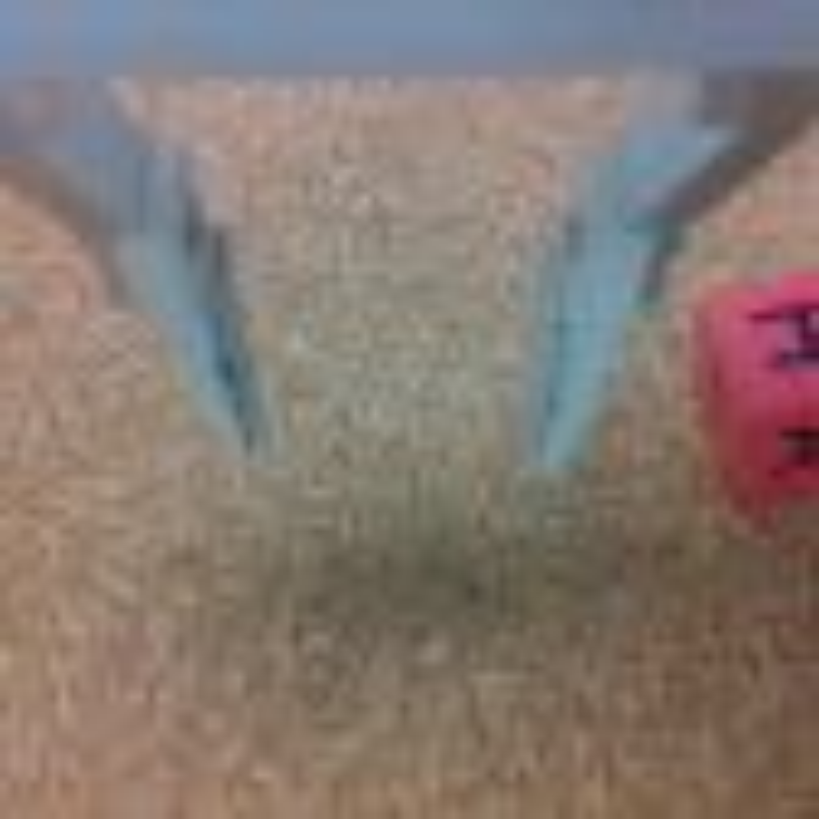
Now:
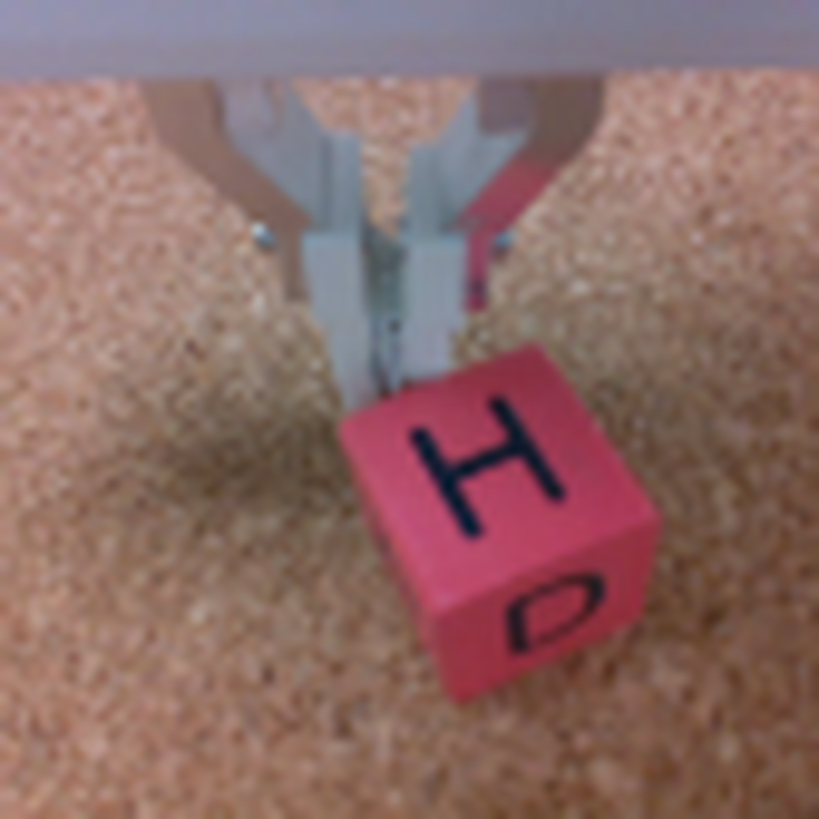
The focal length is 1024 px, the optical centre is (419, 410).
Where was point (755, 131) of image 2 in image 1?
out of view
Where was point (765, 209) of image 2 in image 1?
out of view
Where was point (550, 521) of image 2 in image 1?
out of view
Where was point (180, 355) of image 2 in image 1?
out of view
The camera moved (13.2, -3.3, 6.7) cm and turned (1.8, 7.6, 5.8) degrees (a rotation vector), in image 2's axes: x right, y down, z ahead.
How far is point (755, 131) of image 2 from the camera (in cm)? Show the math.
Same point in image 1: out of view, so can't triangulate
Depth by eye ≈ 23.8 cm
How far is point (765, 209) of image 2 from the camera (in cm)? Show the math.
Same point in image 1: out of view, so can't triangulate
Depth by eye ≈ 22.2 cm
